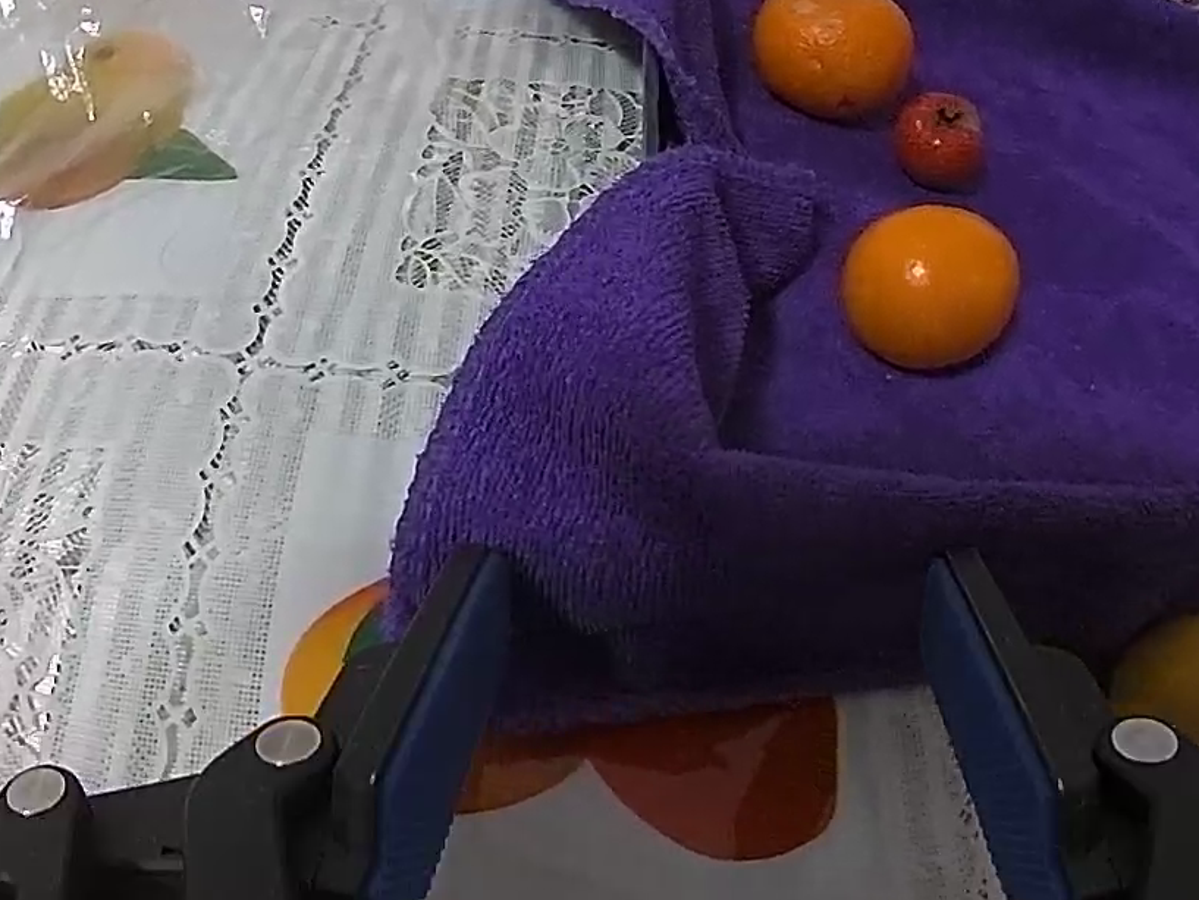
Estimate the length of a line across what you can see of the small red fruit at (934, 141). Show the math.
True size ~ 2.2 cm
Endpoints: (894, 141), (984, 141)
Size in the image = 984 - 894 = 90 px
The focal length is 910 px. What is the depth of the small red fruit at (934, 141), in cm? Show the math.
Depth = focal length * true size / size in the image = 910 * 2.2 / 90 = 22.2 cm
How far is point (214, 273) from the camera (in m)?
0.161
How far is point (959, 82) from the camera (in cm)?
26.2
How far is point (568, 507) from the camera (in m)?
0.117
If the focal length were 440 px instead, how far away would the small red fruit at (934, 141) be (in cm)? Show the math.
Depth = focal length * true size / size in the image = 440 * 2.2 / 90 = 10.8 cm
